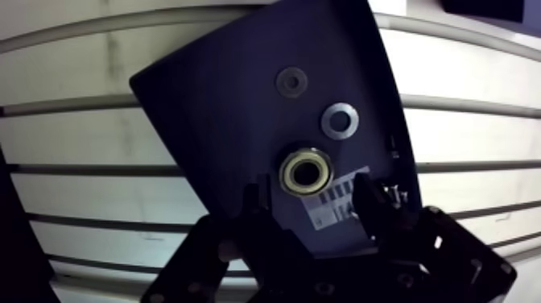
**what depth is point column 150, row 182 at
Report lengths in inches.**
8.1 in

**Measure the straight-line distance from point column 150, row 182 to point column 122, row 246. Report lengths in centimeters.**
7.4 cm

